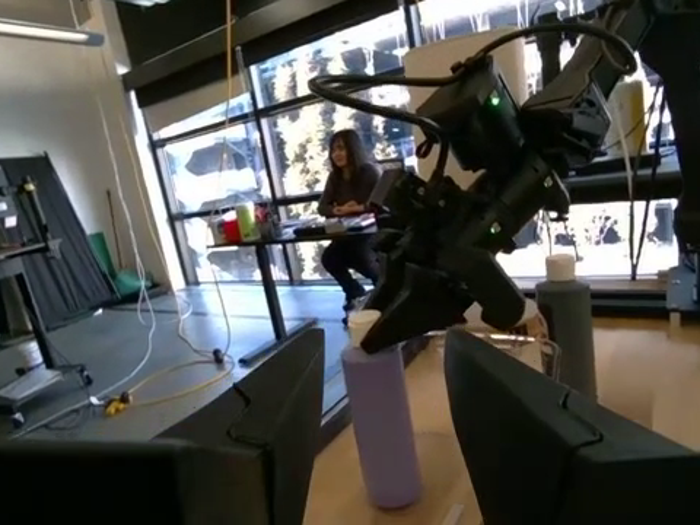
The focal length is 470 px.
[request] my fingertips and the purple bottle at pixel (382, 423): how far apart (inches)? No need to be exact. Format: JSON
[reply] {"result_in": 11}
